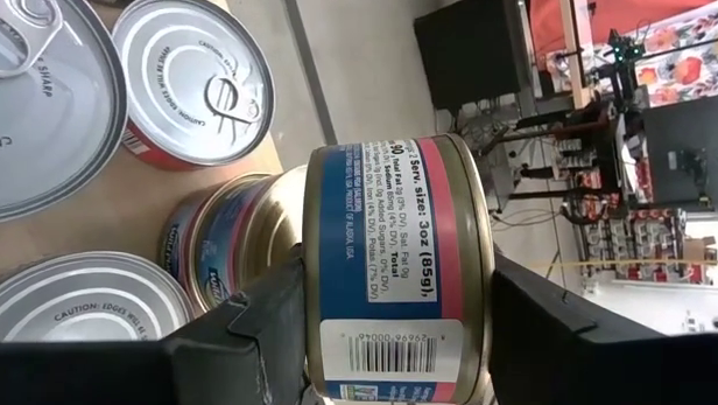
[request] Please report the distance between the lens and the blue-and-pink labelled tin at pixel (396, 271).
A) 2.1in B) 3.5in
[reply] B
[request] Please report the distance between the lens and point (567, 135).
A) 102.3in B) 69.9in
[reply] A
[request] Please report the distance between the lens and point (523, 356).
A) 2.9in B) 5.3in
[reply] A
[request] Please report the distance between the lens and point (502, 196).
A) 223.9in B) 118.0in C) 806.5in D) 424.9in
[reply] B
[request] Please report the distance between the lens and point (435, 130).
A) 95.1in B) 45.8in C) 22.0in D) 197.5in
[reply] A
